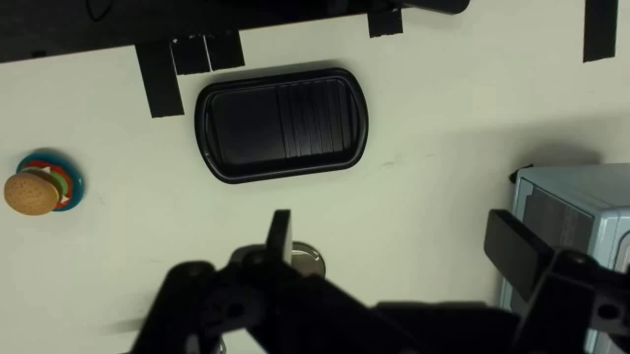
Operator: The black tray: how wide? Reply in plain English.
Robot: Probably around 151 mm.
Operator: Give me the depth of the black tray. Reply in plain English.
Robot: It's 552 mm away.
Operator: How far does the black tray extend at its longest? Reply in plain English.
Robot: Probably 256 mm.
